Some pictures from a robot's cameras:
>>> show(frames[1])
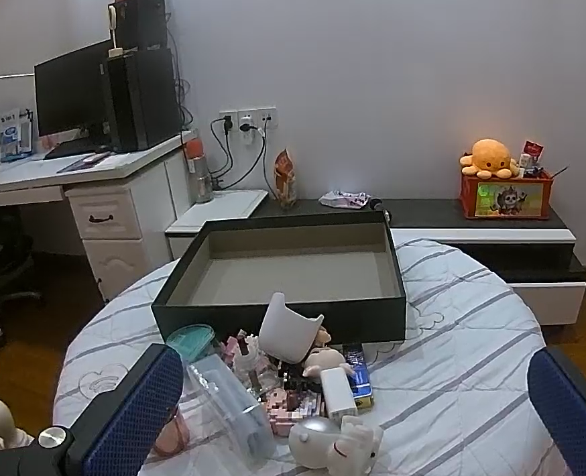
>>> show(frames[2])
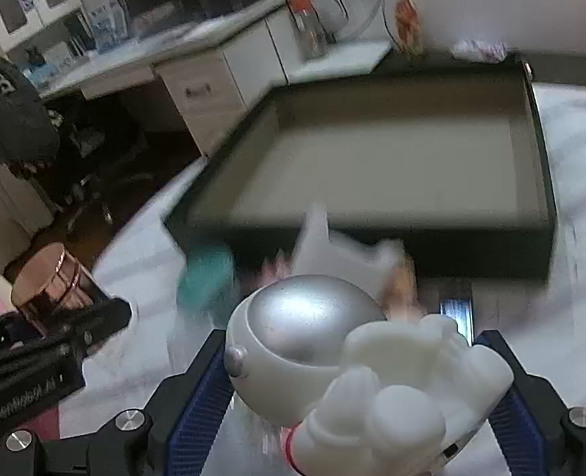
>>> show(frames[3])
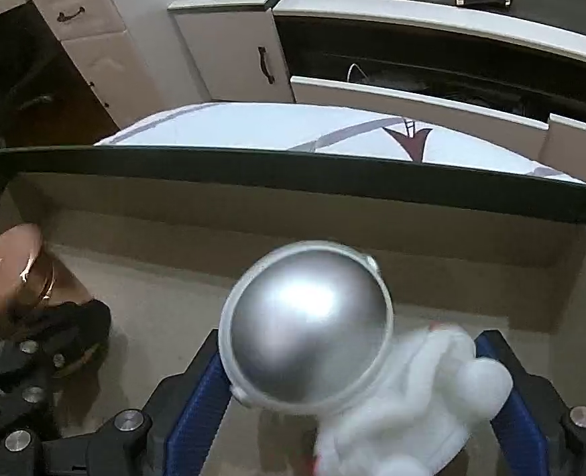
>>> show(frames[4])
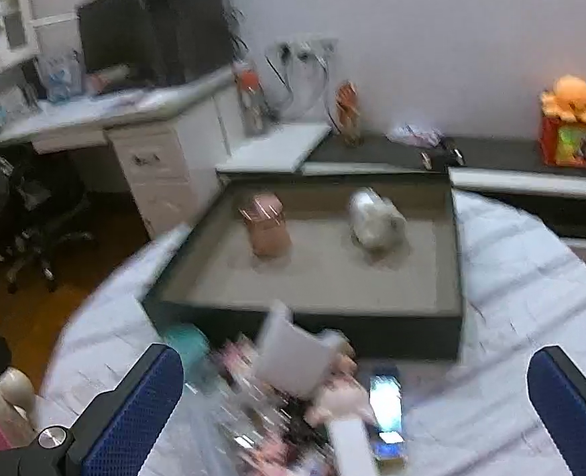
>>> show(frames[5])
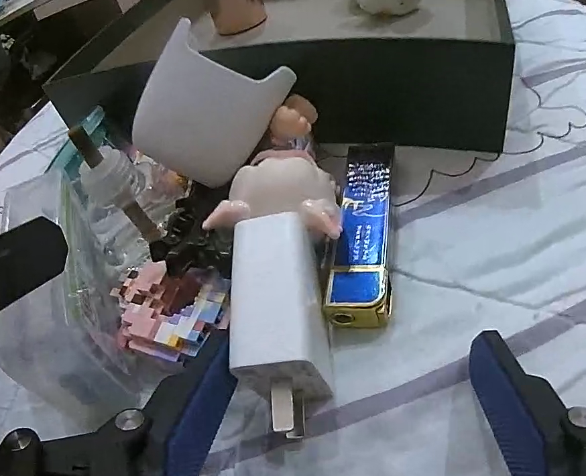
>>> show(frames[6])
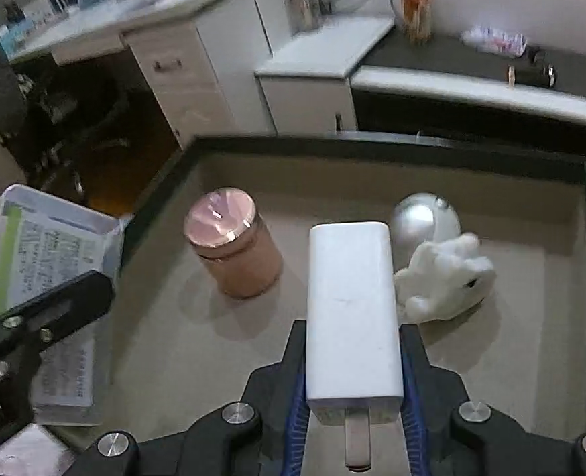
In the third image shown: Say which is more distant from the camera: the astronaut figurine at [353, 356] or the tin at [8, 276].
The tin
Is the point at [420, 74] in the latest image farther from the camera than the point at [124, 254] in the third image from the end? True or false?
False
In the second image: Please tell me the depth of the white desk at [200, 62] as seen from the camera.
Approximately 1.17 metres
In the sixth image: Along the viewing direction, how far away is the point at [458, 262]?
Approximately 0.18 metres
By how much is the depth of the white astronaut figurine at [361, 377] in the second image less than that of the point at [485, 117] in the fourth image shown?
1.24 metres
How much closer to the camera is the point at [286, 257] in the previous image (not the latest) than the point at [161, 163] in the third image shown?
0.04 metres
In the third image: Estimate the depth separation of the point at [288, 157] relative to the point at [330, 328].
Approximately 0.04 metres
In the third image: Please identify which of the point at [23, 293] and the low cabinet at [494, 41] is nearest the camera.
The point at [23, 293]
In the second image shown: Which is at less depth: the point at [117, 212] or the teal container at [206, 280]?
The teal container at [206, 280]
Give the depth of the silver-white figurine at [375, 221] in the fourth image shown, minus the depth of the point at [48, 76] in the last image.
-1.04 metres
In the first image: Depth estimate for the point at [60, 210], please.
Approximately 2.13 metres
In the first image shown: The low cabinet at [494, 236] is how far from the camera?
Approximately 1.25 metres
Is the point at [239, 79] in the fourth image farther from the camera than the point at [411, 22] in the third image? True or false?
True
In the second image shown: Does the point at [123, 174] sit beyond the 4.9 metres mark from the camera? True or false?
False
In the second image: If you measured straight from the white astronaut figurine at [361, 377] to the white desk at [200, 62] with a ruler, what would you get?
Approximately 1.26 metres
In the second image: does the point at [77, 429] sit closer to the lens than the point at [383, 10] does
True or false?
True
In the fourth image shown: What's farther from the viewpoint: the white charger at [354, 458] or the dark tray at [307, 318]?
The dark tray
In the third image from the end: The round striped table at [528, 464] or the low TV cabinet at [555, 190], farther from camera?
The low TV cabinet
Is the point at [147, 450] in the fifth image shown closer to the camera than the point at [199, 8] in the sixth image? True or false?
True
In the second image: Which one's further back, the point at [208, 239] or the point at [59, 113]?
The point at [59, 113]
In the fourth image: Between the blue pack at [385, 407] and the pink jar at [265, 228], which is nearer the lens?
The blue pack
